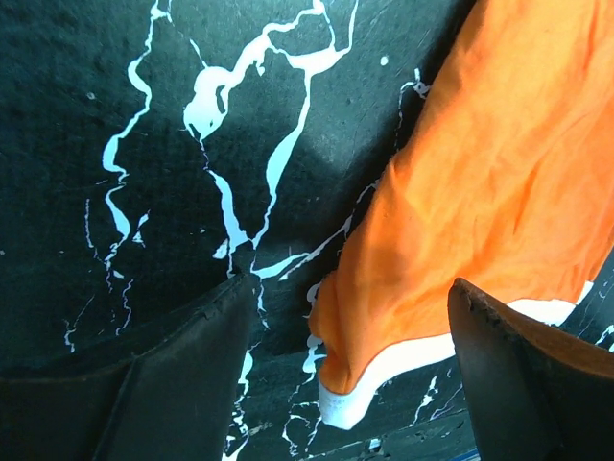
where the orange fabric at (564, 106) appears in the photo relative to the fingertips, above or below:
above
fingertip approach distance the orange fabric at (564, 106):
6.2 centimeters
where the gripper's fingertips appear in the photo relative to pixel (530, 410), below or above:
above
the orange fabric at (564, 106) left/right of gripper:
right
